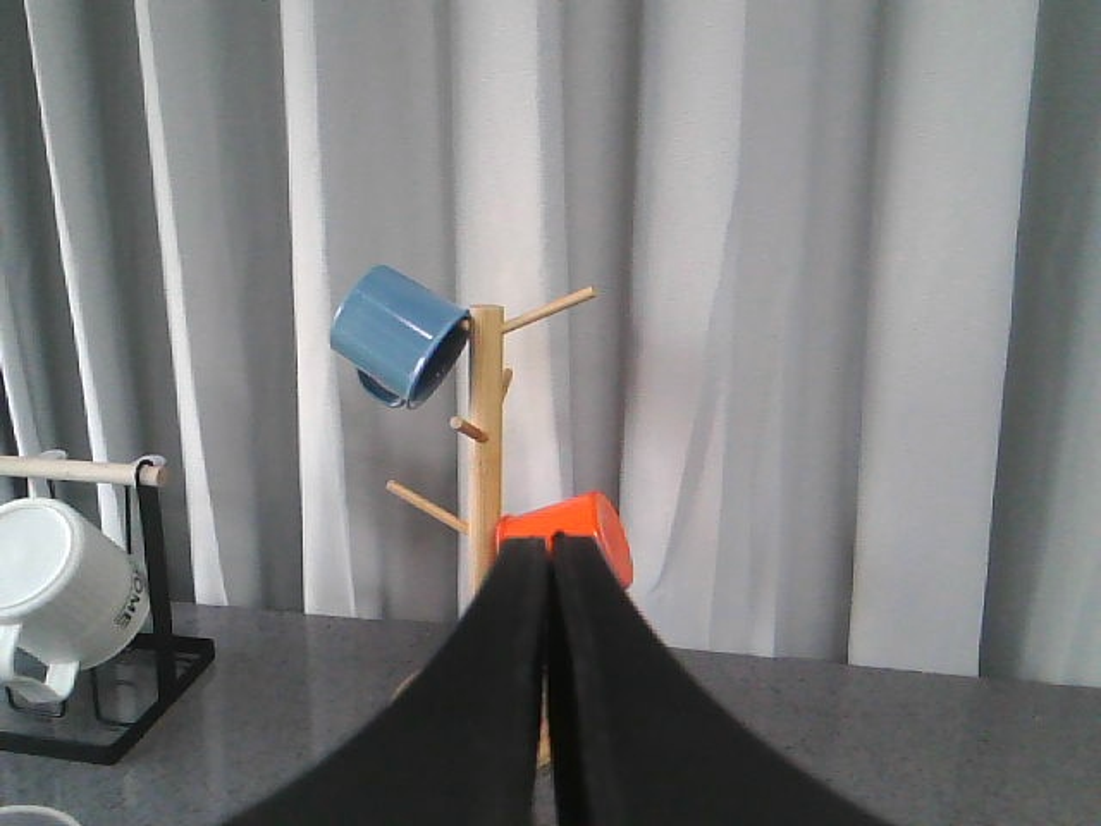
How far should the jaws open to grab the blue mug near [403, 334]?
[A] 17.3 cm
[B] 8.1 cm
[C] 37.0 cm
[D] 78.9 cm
B
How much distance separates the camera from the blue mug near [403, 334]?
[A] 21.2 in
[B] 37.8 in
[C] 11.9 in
A
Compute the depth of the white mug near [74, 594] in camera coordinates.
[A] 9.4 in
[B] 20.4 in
B
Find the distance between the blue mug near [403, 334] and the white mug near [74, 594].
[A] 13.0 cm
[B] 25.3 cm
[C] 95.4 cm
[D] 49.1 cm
B
